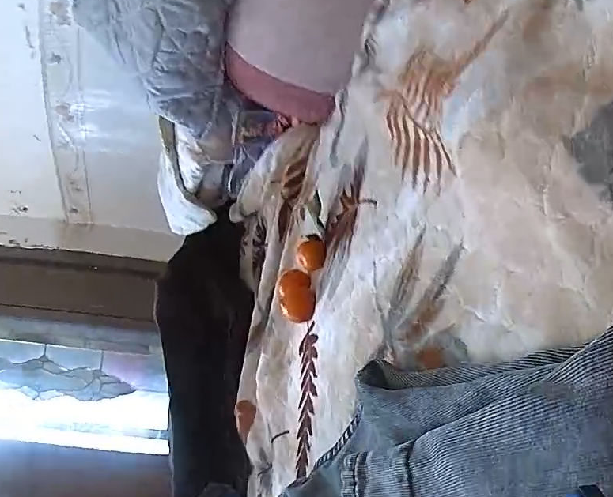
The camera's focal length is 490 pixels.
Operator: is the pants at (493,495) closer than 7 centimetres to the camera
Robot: no
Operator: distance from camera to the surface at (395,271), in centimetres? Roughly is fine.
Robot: It's roughly 33 centimetres from the lens.
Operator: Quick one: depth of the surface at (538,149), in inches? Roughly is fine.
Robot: Maybe 7 inches.
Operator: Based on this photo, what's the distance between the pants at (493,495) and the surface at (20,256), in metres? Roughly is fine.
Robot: Around 1.59 metres.
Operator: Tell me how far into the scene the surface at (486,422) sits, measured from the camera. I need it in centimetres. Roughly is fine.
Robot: Estimated at 17 centimetres.
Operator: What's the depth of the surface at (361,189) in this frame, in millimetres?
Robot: The surface at (361,189) sits about 437 millimetres away.
